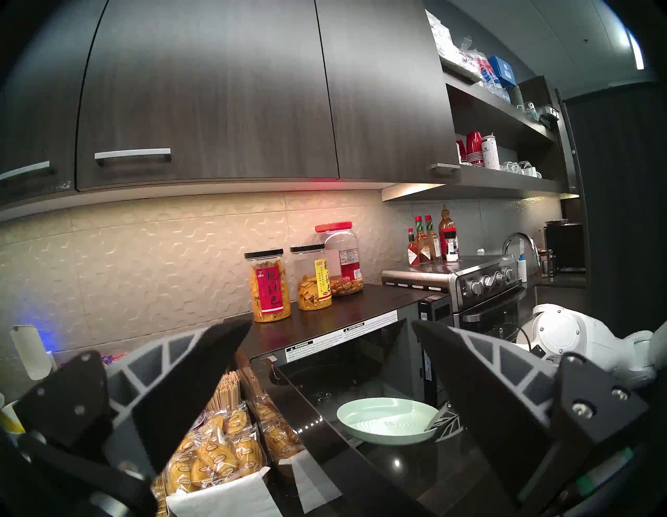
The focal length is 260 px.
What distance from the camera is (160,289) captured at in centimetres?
64.4

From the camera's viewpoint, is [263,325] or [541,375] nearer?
[541,375]

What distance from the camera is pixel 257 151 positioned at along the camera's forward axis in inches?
17.15

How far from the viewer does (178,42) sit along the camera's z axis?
0.35 metres

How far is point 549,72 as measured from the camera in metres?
2.19

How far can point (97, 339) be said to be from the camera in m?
0.56

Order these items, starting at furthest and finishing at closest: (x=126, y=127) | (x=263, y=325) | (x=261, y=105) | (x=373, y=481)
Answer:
(x=263, y=325) > (x=261, y=105) > (x=126, y=127) > (x=373, y=481)

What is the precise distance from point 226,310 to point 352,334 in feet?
1.36

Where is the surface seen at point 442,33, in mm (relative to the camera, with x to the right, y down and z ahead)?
(401, -811, 770)

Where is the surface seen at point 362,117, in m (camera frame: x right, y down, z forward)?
(0.071, -0.318, 0.557)

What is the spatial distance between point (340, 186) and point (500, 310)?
23.93 inches

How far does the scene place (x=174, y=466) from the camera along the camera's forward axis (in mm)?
384

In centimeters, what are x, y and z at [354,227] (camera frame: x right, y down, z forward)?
(9.0, -11.6, 97.5)

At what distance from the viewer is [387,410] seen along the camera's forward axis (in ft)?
1.47

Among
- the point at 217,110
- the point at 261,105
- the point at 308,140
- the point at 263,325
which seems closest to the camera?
the point at 217,110

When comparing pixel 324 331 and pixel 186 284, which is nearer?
pixel 324 331

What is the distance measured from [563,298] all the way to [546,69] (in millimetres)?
2651

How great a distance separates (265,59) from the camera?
43.9 cm

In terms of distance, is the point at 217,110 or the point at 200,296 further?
the point at 200,296

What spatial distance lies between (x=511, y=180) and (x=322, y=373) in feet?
3.71

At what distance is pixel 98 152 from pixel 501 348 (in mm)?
495

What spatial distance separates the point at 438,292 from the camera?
2.230ft

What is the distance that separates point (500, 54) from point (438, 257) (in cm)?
227.7
